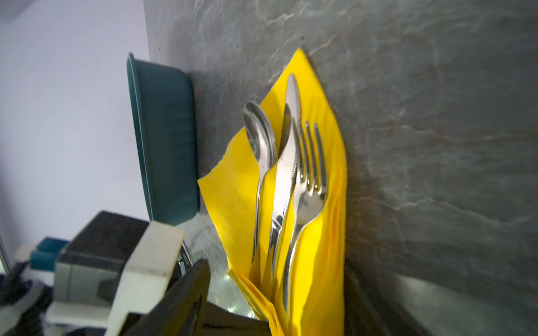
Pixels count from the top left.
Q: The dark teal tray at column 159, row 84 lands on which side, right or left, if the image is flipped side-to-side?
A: Right.
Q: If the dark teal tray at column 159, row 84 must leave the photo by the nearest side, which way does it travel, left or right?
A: Left.
